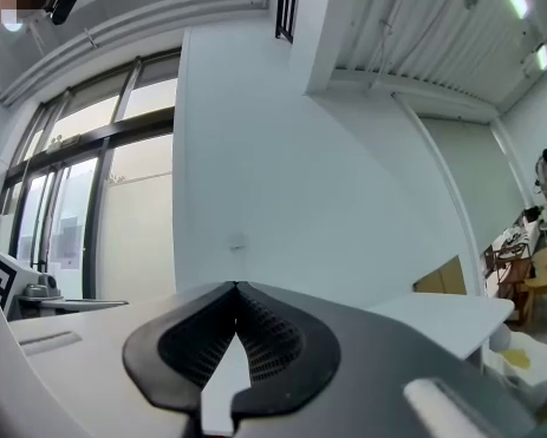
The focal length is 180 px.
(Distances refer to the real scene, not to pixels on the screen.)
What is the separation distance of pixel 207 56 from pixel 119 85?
1676mm

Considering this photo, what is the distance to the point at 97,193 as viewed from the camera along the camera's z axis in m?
1.176

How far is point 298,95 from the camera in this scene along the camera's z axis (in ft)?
4.635

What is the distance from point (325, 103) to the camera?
1.426 metres

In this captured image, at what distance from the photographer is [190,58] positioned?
4.774 feet

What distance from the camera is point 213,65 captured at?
1436 millimetres

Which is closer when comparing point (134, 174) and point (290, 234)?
point (290, 234)

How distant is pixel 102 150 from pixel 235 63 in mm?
1795

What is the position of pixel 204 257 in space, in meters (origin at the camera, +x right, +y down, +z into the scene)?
(-0.378, 0.228, 0.950)

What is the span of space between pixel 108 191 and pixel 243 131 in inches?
57.39

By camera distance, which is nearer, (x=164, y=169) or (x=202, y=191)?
(x=202, y=191)

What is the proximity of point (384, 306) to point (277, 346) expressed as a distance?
1046 mm

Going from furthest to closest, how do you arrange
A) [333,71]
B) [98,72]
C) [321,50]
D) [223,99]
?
[98,72]
[333,71]
[223,99]
[321,50]

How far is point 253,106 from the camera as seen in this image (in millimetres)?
1300

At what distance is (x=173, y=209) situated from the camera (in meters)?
0.978

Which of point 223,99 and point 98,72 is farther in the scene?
point 98,72

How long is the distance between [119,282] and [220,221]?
104.3 centimetres

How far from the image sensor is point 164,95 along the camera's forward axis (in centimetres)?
170.4

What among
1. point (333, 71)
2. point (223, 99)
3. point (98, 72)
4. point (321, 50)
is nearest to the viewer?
point (321, 50)

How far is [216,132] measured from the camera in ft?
3.883

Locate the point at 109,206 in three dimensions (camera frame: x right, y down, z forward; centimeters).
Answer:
(-152.0, -8.1, 122.8)

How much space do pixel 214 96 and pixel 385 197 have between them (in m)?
1.619

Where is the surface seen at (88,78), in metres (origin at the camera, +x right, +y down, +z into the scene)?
(-3.533, -2.736, 1.627)
